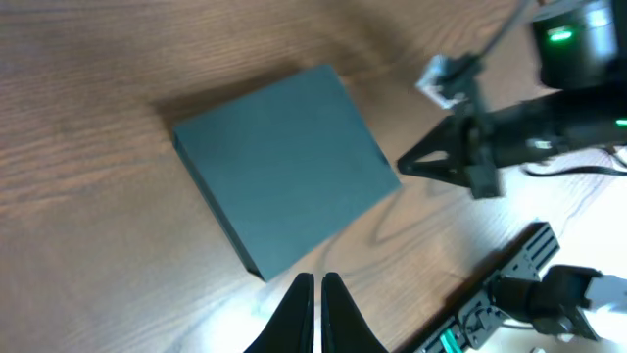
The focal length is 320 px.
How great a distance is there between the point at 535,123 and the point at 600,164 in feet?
2.275

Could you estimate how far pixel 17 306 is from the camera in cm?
30.7

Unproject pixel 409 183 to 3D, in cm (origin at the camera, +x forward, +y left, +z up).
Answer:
(52.2, -15.4, -1.2)

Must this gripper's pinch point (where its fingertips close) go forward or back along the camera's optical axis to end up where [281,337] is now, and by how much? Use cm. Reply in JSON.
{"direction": "back", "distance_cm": 3.7}

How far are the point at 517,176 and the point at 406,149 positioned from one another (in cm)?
27.9

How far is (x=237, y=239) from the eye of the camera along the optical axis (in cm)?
33.3

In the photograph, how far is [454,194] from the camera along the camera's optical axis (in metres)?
0.557

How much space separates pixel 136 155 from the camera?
37.0 centimetres

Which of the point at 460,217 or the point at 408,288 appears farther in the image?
the point at 460,217

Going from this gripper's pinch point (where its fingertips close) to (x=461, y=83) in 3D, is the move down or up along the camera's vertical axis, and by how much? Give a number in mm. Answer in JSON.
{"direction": "up", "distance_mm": 113}

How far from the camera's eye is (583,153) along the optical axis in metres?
0.738

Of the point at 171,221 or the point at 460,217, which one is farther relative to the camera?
the point at 460,217

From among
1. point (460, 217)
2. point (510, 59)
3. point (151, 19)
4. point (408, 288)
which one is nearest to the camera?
point (151, 19)

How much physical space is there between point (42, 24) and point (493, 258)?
0.736 m

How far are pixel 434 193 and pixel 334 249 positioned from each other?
8.26 inches

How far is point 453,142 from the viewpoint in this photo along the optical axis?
304mm

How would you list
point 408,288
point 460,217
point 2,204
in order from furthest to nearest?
point 460,217 → point 408,288 → point 2,204

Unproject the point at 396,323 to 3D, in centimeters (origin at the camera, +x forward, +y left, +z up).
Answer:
(47.0, -12.0, -21.7)

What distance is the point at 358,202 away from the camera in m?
0.379

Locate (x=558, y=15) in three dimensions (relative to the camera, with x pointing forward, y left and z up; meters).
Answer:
(0.228, -0.176, 0.117)

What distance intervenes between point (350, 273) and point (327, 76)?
270 mm

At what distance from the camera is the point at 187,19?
42.1 centimetres

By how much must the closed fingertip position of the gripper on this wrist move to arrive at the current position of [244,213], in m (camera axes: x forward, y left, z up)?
(0.228, 0.071, -0.003)

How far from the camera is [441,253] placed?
0.524m

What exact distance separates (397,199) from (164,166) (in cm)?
34.0

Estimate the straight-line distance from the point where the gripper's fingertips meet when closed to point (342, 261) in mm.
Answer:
369

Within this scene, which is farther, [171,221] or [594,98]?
[171,221]
